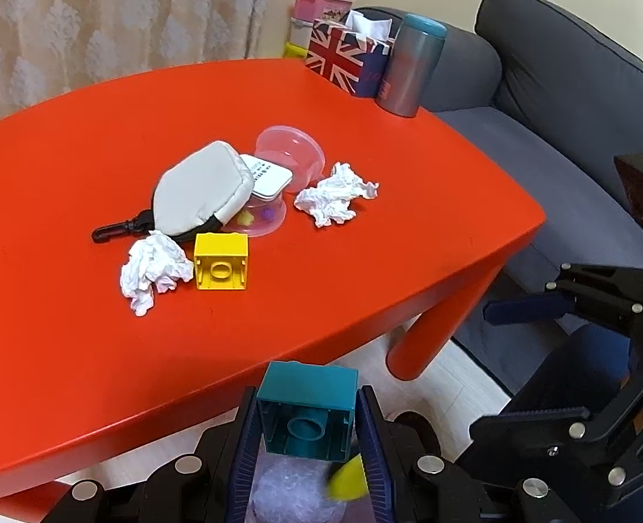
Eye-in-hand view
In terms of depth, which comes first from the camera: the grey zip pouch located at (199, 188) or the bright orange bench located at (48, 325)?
bright orange bench
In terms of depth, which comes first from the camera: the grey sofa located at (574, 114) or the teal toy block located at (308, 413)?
teal toy block
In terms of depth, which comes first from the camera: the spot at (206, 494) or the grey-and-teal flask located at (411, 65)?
spot at (206, 494)
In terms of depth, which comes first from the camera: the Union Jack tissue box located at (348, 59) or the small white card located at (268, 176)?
small white card
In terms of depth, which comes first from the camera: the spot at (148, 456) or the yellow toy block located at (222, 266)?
yellow toy block located at (222, 266)
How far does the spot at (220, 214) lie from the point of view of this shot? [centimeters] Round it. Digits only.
21
